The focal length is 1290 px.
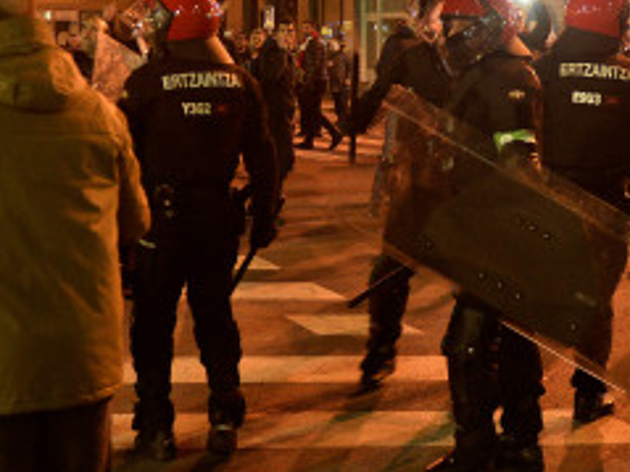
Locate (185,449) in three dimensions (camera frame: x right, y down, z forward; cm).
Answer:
(-57, 95, 577)

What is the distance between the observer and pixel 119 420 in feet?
20.3

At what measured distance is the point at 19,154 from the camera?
121 inches

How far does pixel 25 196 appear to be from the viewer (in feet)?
10.2

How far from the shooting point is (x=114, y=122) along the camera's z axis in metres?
3.35

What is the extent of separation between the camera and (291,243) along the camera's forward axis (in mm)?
11312

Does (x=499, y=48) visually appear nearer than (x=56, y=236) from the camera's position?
No

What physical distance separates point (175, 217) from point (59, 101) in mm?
2497

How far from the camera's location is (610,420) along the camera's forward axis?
20.6ft

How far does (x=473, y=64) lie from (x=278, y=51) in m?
10.3

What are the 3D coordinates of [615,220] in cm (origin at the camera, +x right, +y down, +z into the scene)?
(126, -7, 544)

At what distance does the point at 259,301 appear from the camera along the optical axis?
8936 mm

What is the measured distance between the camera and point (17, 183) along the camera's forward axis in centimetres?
308

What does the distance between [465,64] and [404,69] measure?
1.88 meters

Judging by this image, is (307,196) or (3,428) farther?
(307,196)

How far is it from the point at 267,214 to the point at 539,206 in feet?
4.38

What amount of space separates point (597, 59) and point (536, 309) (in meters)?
1.37

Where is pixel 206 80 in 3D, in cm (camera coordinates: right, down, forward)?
(-47, -67, 552)

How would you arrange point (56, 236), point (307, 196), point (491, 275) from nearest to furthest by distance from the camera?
point (56, 236) → point (491, 275) → point (307, 196)

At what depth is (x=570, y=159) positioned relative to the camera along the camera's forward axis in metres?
5.90

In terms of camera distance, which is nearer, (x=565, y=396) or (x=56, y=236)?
(x=56, y=236)

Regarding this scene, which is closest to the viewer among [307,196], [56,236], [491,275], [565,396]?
[56,236]

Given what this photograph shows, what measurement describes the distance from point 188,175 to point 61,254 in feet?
7.79
